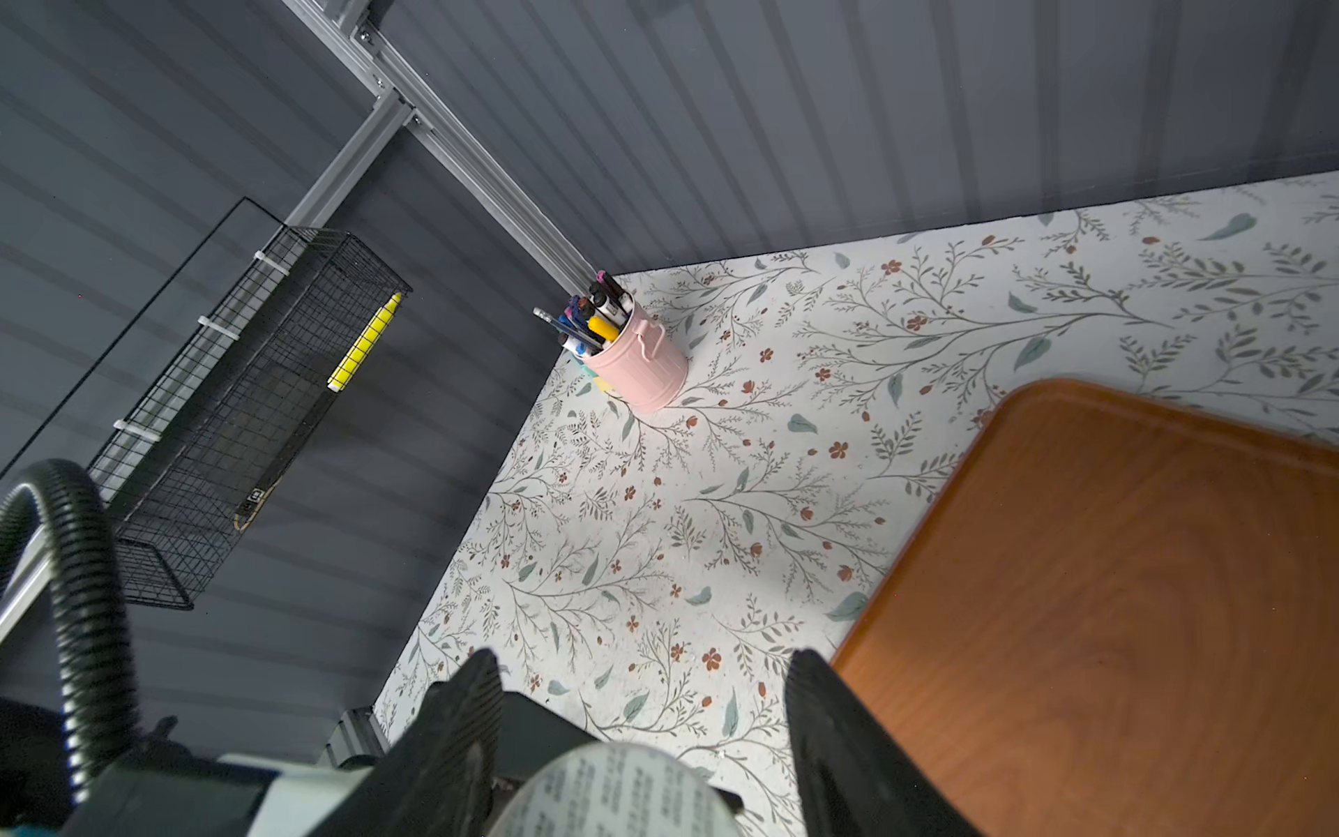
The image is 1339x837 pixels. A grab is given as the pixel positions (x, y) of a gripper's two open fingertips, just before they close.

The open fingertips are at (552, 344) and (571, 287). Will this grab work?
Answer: Yes

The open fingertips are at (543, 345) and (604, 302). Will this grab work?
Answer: Yes

